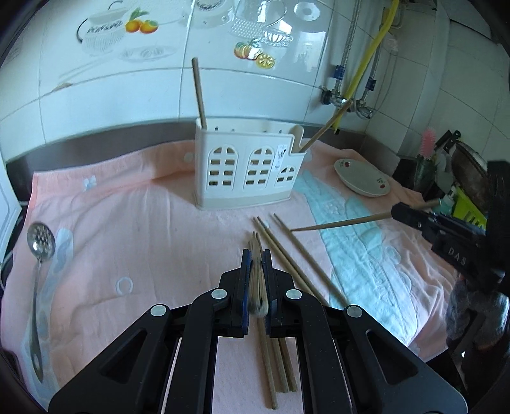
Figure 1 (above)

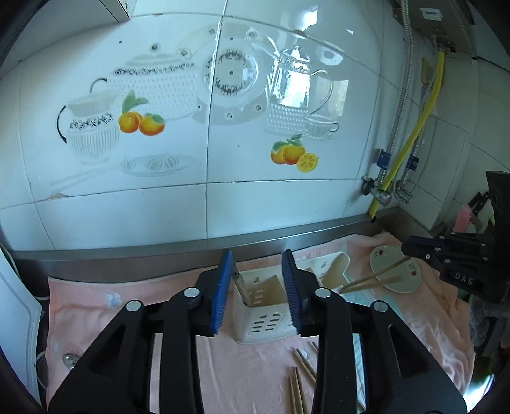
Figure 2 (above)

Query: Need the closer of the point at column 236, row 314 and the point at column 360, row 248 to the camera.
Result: the point at column 236, row 314
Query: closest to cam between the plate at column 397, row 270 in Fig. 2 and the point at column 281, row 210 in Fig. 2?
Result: the point at column 281, row 210 in Fig. 2
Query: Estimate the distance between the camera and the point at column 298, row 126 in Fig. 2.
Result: 293 mm
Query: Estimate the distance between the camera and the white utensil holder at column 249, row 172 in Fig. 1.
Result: 313 mm
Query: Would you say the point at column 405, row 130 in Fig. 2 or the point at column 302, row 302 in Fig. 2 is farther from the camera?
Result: the point at column 405, row 130 in Fig. 2
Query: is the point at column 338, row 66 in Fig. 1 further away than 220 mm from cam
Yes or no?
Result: yes
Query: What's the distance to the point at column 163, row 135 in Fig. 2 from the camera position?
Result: 226 mm
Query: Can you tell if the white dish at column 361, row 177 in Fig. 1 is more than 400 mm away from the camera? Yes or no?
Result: yes
